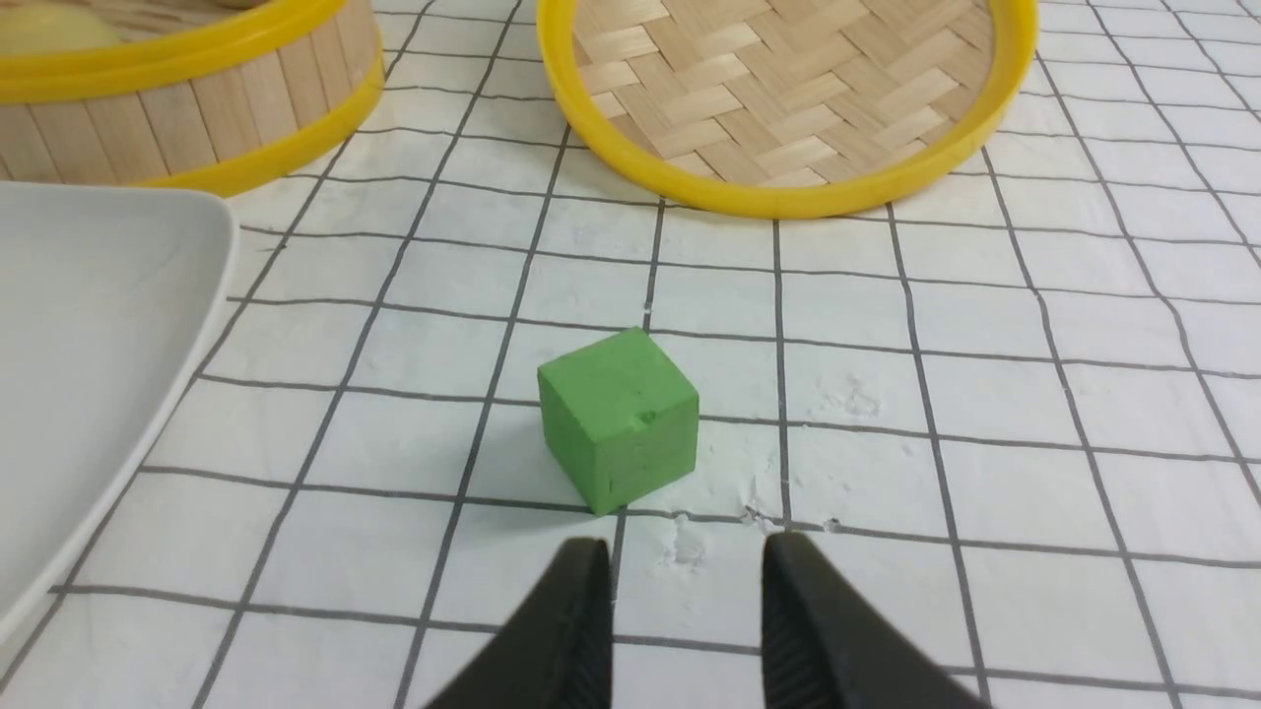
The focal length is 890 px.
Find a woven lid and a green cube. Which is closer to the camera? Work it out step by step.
Woven lid: at (772, 92), depth ≈ 41.2 cm
Green cube: at (619, 397), depth ≈ 24.5 cm
Depths: 24.5 < 41.2
Closer to the camera: green cube
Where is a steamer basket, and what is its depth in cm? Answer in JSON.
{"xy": [203, 106], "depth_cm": 34.5}
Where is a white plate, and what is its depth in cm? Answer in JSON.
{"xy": [115, 254], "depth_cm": 32.7}
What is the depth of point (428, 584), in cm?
24.2
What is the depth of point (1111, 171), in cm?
40.2
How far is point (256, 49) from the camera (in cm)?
34.7
